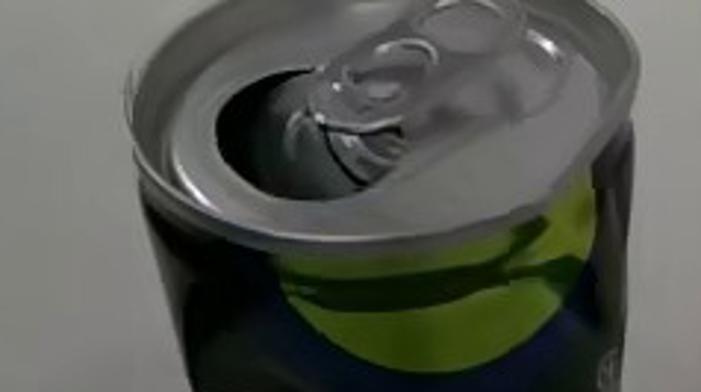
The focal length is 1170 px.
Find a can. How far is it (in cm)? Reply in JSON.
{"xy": [390, 266], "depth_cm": 9.9}
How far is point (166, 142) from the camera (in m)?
0.114
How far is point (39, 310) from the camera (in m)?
0.240
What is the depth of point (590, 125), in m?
0.108
